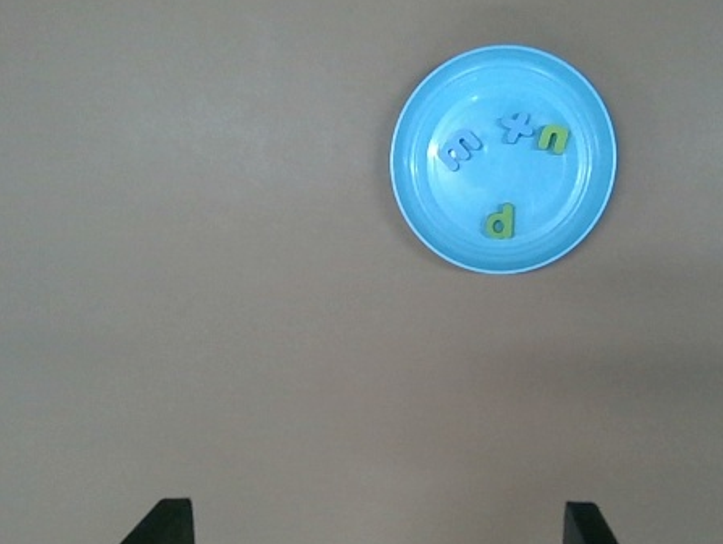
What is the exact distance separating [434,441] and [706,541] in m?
0.29

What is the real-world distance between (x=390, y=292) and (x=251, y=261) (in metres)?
0.14

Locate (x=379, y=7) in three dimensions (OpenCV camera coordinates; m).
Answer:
(0.017, -0.237, 0.572)

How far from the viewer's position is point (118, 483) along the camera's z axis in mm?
675

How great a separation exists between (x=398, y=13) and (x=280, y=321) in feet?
1.01

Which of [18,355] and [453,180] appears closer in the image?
[453,180]

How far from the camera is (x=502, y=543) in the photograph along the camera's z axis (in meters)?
0.62

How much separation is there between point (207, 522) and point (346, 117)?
17.34 inches

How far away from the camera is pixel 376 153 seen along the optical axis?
23.20 inches

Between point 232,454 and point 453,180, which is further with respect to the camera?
point 232,454

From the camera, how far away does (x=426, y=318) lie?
23.70 inches

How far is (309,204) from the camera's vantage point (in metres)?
0.60

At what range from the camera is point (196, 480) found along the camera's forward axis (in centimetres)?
66.2

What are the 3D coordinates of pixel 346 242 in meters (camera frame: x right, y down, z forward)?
(-0.013, -0.028, 0.604)

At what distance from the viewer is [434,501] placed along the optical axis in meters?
0.62

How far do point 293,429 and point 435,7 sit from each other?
1.394 ft

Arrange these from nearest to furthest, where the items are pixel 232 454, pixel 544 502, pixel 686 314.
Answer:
pixel 686 314 < pixel 544 502 < pixel 232 454

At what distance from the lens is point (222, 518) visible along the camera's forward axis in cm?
66.3

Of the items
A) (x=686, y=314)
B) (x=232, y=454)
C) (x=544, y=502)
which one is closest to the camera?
(x=686, y=314)

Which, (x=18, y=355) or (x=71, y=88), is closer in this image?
(x=71, y=88)

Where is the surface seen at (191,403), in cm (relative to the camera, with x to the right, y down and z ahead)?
(-17.2, 13.5, 65.0)

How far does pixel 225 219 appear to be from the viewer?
0.62 metres
